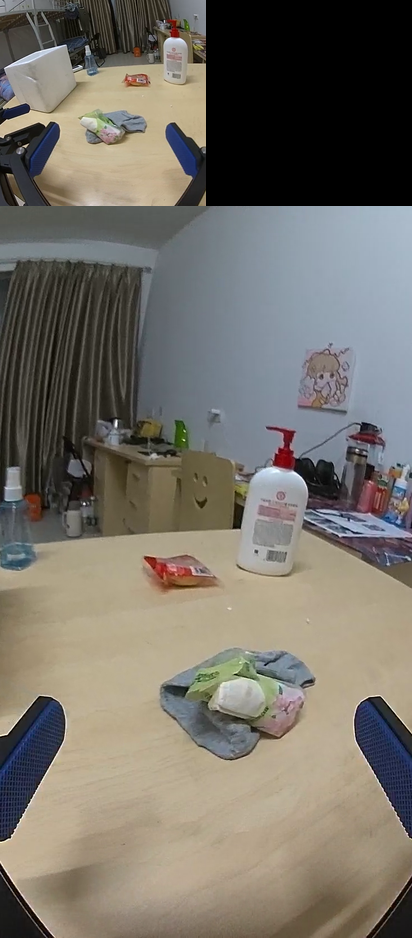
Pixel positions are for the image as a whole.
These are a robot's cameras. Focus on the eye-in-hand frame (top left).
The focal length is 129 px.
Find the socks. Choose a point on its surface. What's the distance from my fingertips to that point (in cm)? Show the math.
Where the fingertips would meet: at (113, 121), depth: about 12.9 cm
Socks: at (110, 129), depth: about 21.5 cm
Ahead = object depth - fingertip depth = 21.5 - 12.9 = 8.6 cm
Right of the fingertips: about -0.4 cm
Down from the fingertips: about 3.8 cm
Straight-line distance = sqrt(ahead^2 + right^2 + down^2) = sqrt(8.6^2 + (-0.4)^2 + 3.8^2) = 9.4 cm
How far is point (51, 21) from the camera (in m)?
3.21
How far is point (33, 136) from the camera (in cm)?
11.5
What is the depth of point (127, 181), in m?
0.15
